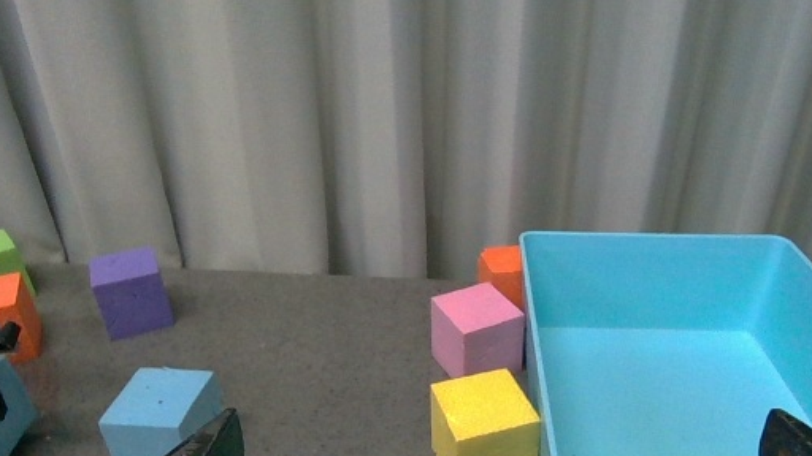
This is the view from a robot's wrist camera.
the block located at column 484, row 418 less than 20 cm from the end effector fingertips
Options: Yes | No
No
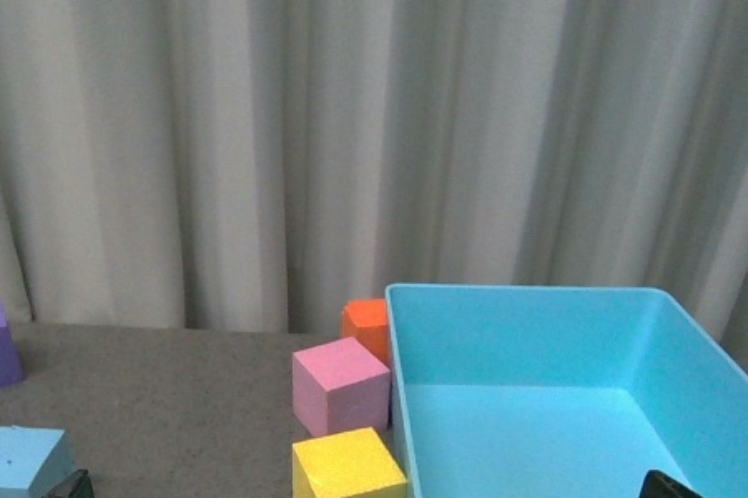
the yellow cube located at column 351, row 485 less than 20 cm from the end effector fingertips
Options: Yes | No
No
